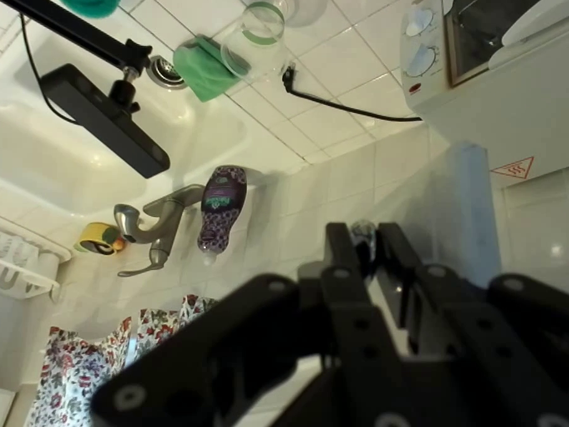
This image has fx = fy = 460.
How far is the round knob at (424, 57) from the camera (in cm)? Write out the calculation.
Real size ~ 4.0 cm
Edges: (414, 76), (430, 47)
Size in pixels = sqrt((430 - 414)**2 + (76 - 47)**2) = 33 px
Depth = focal length * real size / size in pixels = 460 * 4.0 / 33 = 55.8 cm
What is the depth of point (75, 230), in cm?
154.4
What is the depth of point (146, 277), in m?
1.30
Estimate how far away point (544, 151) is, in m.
0.59
